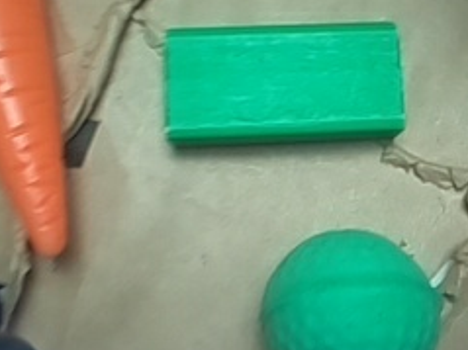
- From the camera's view, which side of the green block seen at 243,83 faces away from the green ball, left or right, so a sideways reach there won't hit the green ball?
A: left
B: right
- A
- Reading the objects left to right like words in a sentence, does the green block seen at 243,83 come before or after the green ball?
A: after
B: before
- B
